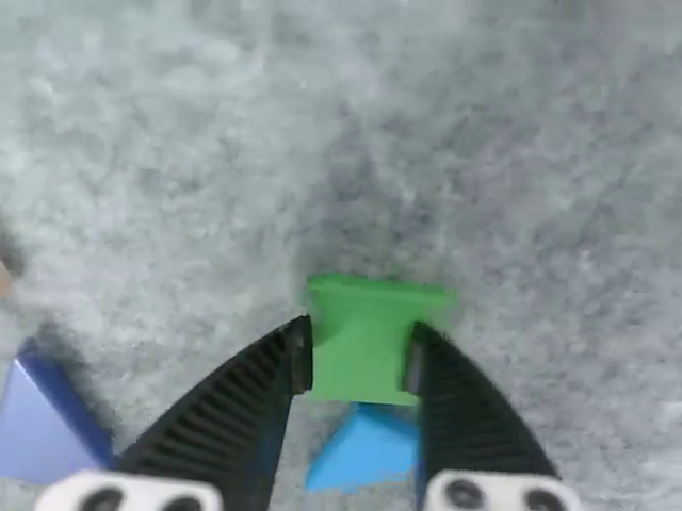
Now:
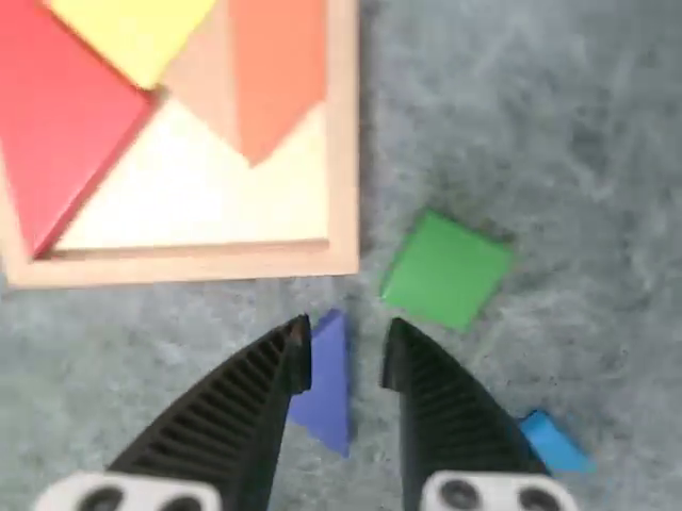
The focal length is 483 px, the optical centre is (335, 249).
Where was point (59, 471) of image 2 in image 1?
out of view
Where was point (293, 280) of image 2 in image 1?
out of view
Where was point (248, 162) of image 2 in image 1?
out of view
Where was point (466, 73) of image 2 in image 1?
out of view
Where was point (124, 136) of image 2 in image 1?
out of view
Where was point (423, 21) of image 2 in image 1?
out of view
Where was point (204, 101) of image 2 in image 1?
out of view
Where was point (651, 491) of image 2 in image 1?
[576, 485]
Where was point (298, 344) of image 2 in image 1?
on the gripper
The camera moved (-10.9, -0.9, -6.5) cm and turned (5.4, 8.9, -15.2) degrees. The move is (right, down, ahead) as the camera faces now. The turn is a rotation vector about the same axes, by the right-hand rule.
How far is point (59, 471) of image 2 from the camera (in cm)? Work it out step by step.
Match in image 1: out of view, so can't triangulate
Estimated depth ≈ 20.9 cm
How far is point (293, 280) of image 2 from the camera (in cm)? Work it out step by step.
Match in image 1: out of view, so can't triangulate
Estimated depth ≈ 17.8 cm
